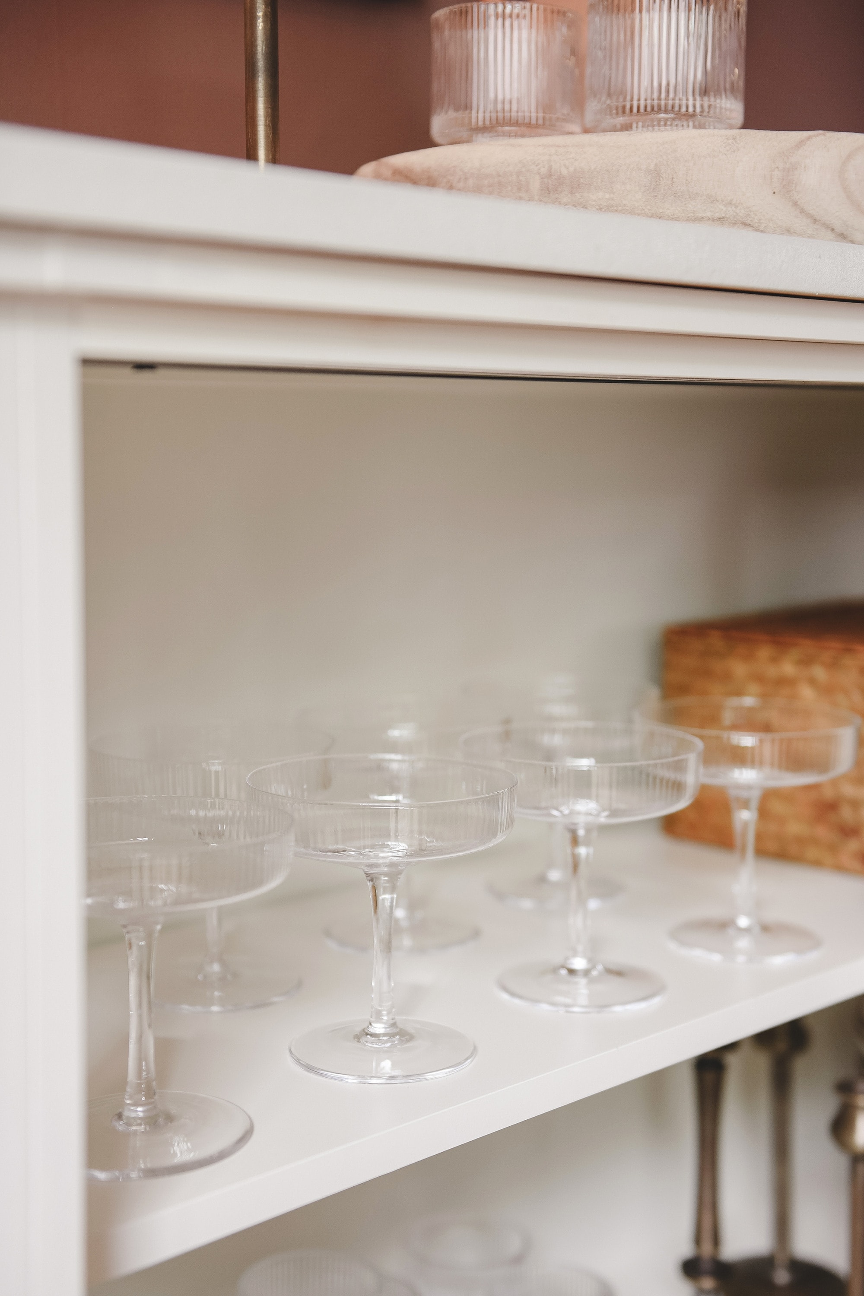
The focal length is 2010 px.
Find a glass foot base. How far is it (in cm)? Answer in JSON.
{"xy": [381, 1060], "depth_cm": 81.3}
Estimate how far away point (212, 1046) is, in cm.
84.1
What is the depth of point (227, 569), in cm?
97.4
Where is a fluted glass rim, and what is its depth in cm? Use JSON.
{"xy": [392, 760], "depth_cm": 88.0}
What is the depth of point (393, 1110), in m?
0.765
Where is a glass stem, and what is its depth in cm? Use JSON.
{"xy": [141, 1029], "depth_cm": 76.5}
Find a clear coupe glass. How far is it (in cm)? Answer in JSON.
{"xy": [139, 900], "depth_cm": 71.1}
